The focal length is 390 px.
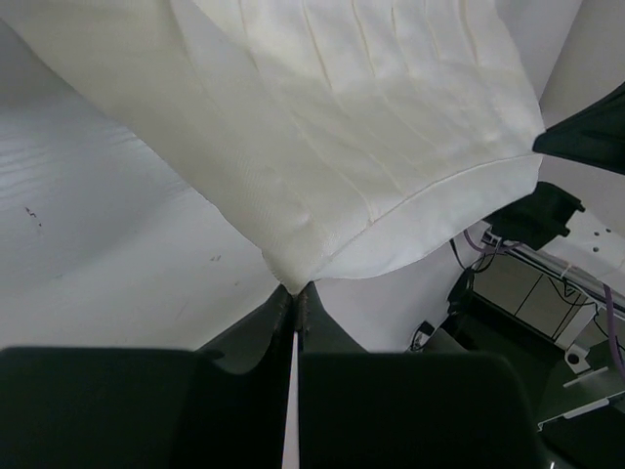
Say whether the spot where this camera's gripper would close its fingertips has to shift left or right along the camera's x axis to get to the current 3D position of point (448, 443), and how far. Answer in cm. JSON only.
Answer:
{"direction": "right", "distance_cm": 1.7}

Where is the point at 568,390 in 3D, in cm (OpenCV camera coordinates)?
(55.5, 32.9, 82.1)

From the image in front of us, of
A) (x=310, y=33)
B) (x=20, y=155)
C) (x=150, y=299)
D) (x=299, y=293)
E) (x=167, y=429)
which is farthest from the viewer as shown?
(x=150, y=299)

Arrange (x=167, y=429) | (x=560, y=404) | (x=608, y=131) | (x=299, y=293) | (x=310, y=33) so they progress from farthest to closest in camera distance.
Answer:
(x=560, y=404)
(x=608, y=131)
(x=310, y=33)
(x=299, y=293)
(x=167, y=429)

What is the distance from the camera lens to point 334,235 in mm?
158

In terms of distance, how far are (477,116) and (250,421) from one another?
30.9cm

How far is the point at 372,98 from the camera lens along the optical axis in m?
0.256

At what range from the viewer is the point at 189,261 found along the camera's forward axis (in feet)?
0.846

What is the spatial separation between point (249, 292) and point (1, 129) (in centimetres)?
21.1

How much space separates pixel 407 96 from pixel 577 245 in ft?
1.228

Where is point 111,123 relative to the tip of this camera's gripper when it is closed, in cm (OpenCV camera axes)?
(-8.8, -7.0, 2.8)

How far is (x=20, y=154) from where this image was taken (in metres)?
0.157

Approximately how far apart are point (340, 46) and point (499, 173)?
0.523 ft

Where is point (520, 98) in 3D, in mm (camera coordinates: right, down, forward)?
(174, -117, 318)

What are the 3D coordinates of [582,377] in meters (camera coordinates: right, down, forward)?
(0.588, 0.303, 0.825)

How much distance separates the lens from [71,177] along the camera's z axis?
176 mm

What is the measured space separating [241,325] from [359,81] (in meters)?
0.208

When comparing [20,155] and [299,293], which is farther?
[20,155]

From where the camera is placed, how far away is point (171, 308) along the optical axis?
0.267 m

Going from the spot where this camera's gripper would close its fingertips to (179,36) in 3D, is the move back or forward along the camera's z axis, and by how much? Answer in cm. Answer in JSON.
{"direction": "forward", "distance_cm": 2.2}

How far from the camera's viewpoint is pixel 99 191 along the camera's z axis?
18.9 centimetres

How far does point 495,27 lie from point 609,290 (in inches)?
23.86

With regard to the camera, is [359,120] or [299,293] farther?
[359,120]

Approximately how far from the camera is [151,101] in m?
0.160

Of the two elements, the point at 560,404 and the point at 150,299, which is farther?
the point at 560,404

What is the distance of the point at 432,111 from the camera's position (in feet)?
0.916

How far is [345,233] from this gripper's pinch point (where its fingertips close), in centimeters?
3.1
